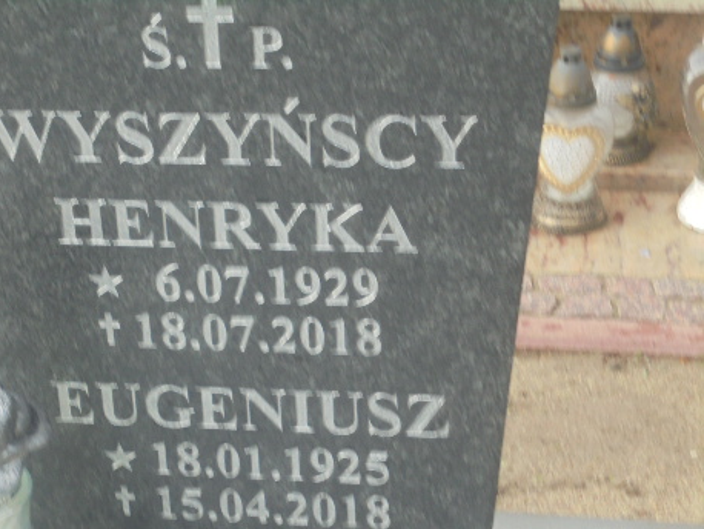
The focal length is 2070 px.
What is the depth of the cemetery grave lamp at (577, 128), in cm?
271.6
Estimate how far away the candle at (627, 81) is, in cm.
284.0
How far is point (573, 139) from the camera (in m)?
2.663
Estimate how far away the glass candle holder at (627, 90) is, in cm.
284.0
